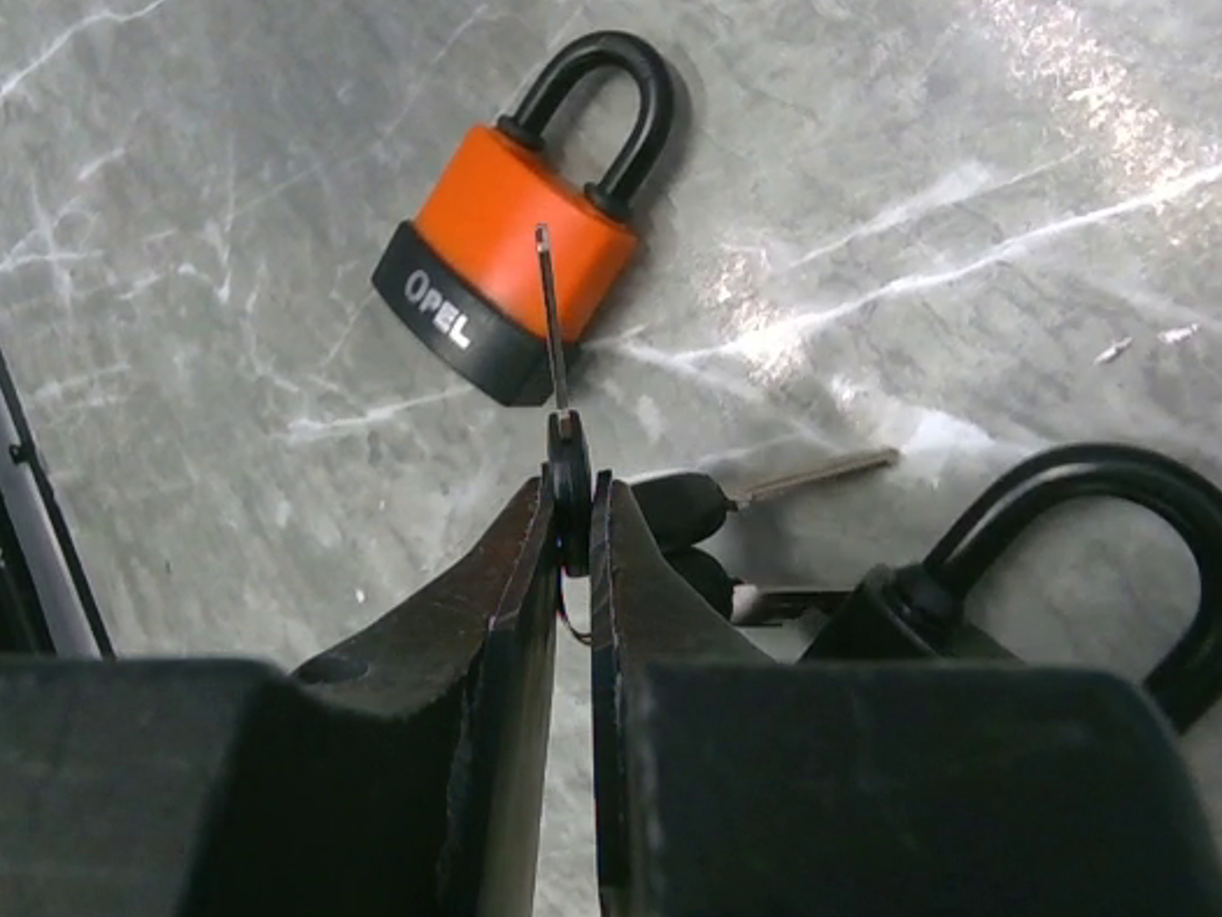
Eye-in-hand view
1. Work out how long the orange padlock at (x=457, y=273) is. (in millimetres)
72 millimetres
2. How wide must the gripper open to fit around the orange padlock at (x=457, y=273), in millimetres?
42 millimetres
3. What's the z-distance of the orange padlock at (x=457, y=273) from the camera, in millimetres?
182 millimetres
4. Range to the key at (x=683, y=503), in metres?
0.159 metres
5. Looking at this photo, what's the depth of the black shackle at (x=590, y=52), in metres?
0.179 metres
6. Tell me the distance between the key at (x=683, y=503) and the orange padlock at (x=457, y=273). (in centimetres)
6.5 centimetres
